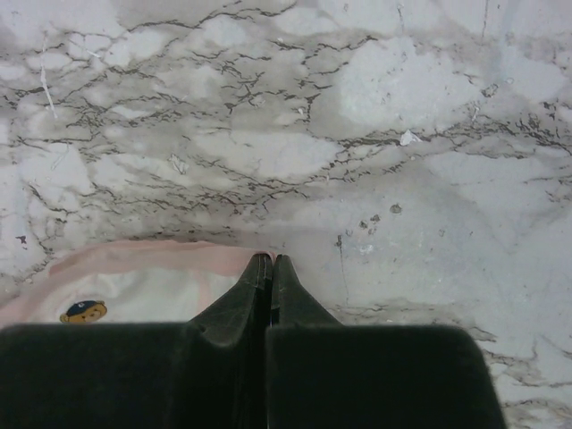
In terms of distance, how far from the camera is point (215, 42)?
17.4 centimetres

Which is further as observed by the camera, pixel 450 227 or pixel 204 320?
pixel 450 227

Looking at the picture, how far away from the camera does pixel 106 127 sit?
0.625ft

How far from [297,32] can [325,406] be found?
17.6 centimetres

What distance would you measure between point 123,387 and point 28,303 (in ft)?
0.76

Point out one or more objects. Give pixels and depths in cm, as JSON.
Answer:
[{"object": "pink waistband", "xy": [152, 255], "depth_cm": 19.2}]

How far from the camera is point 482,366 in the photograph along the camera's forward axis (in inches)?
1.21

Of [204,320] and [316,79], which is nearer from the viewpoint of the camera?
[204,320]

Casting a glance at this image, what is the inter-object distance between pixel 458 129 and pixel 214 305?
15.1 cm

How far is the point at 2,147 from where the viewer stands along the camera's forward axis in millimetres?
199

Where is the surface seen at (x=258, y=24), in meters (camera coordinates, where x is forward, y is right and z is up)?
(0.170, -0.015, 0.094)

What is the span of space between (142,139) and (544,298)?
0.794 ft

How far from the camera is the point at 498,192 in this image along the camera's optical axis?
0.598ft

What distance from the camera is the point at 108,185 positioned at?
20.0 centimetres

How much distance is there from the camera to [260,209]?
0.20 meters

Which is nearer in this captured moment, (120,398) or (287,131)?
(120,398)

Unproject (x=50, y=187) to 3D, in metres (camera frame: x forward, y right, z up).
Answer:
(0.203, -0.140, 0.017)

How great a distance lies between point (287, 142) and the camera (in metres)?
0.18
